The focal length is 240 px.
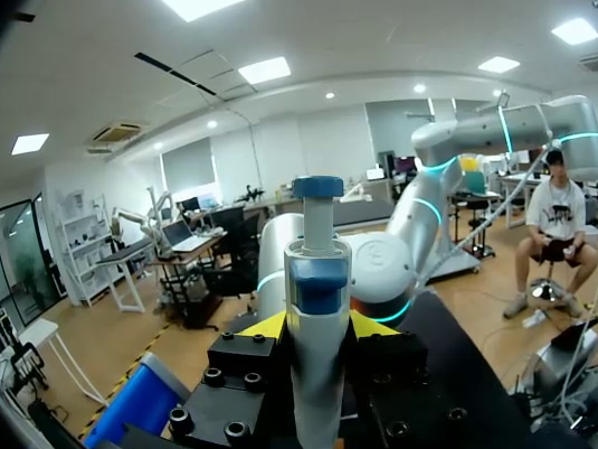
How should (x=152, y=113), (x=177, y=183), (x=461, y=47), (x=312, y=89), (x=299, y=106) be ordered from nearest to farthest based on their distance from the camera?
1. (x=461, y=47)
2. (x=152, y=113)
3. (x=312, y=89)
4. (x=299, y=106)
5. (x=177, y=183)

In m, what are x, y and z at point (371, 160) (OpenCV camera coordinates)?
(1.599, -1.419, 4.968)

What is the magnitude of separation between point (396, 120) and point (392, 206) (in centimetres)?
383.5

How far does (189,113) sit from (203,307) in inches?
124.82

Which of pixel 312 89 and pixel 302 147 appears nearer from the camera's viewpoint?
pixel 312 89

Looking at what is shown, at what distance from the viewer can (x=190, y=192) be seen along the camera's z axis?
5.613m

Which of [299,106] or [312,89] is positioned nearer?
[312,89]

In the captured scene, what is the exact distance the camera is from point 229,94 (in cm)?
323.0

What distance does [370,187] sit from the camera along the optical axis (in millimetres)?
4867

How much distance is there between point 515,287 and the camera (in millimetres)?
1397

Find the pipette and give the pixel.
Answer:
(315,269)

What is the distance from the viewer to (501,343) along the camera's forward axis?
3.213ft

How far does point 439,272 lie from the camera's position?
6.319 ft

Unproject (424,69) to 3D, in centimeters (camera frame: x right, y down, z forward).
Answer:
(201.4, -256.8, 290.7)

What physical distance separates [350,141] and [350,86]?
4.910 feet

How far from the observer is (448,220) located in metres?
2.172

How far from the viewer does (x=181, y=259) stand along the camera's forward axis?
1.802 metres

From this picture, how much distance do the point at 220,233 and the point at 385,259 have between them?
2254 millimetres
